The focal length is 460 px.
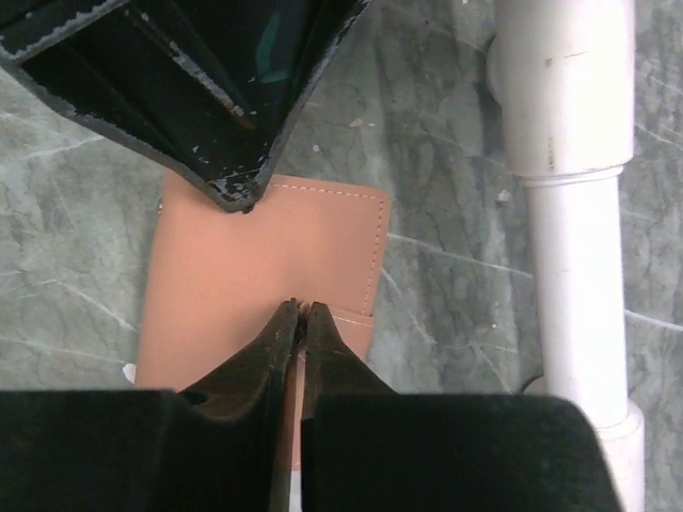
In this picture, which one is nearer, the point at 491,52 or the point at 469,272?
the point at 491,52

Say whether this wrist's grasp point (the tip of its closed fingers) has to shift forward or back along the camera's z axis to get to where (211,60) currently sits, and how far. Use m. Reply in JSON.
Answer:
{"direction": "back", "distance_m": 0.058}

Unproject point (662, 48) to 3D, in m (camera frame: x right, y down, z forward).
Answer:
(0.129, -0.084, 0.190)

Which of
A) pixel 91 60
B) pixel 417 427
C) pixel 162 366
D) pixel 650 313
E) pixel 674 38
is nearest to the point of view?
pixel 417 427

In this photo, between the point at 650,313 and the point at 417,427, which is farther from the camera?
the point at 650,313

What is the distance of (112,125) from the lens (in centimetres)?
9.1

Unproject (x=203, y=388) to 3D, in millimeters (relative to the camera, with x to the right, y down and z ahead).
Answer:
(-23, 22, 77)

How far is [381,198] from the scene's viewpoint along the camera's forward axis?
0.518ft

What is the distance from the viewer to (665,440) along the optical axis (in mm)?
247

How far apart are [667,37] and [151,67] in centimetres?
20.3

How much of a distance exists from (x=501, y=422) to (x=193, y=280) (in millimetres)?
128

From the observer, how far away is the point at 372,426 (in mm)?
32

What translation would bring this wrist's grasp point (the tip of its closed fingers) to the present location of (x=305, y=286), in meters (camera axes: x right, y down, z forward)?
(0.000, -0.008, 0.006)

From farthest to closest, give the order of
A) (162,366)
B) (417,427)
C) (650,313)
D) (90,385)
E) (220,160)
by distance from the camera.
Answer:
(650,313), (90,385), (162,366), (220,160), (417,427)

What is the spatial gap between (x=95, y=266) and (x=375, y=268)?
9.9 cm

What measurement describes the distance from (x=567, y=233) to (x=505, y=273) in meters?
0.064

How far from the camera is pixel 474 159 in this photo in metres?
0.183

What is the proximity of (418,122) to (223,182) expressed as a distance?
0.274 ft

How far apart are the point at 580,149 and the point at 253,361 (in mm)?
100

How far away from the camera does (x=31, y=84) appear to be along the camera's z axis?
0.074m

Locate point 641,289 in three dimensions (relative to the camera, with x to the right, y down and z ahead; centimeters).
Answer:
(13.9, 1.6, 21.8)

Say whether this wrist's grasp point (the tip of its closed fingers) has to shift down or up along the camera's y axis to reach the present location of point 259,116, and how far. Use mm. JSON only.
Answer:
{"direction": "up", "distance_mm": 51}

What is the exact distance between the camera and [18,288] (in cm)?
15.6

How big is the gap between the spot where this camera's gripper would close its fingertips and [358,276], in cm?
2.3

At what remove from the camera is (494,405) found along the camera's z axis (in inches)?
1.30

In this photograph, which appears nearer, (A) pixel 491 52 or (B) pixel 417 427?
(B) pixel 417 427

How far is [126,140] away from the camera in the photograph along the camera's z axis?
0.097 metres
